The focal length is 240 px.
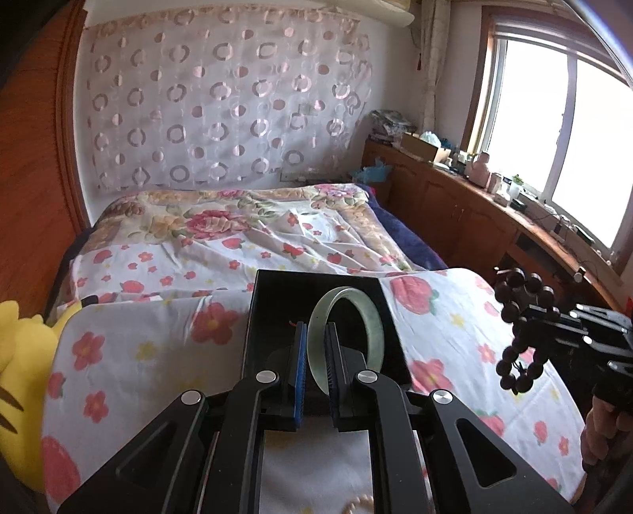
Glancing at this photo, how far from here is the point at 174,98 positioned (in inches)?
46.29

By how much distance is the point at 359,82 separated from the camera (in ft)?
5.08

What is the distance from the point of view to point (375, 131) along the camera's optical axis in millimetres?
1885

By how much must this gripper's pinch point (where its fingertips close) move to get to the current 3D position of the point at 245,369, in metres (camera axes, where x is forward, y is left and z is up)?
(0.026, 0.050, -0.036)

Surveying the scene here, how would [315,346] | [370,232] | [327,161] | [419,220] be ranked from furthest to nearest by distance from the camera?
[327,161] > [419,220] > [370,232] > [315,346]

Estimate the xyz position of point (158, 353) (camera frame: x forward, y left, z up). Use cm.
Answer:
(20.2, 16.2, -8.7)

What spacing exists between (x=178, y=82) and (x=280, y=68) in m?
0.75

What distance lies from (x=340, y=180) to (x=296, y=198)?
102.2 centimetres

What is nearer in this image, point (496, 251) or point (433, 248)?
point (496, 251)

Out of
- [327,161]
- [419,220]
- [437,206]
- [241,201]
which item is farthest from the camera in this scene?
[327,161]

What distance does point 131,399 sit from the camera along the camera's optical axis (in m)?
0.15

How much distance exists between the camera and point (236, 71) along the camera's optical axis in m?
1.23

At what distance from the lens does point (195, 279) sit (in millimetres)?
652

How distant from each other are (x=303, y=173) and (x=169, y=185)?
111.8 cm

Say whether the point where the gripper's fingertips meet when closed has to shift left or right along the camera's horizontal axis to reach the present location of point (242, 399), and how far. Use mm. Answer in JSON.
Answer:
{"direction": "left", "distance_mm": 23}

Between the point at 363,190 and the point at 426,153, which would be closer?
the point at 363,190

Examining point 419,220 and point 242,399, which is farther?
point 419,220

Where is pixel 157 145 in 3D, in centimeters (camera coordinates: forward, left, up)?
(134.3, 117.1, 91.3)

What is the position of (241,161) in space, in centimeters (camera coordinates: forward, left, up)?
(171.3, 58.8, 84.2)

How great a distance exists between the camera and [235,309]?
0.27m

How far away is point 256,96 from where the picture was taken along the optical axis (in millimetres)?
1414

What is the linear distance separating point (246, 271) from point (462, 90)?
2064 millimetres

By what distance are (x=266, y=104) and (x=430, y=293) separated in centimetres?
179.3

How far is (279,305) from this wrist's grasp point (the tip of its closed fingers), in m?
0.12

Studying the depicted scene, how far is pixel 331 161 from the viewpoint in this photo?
194.4 centimetres

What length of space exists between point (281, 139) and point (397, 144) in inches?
36.10

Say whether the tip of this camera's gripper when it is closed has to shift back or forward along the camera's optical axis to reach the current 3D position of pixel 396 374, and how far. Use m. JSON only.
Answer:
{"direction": "forward", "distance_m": 0.041}
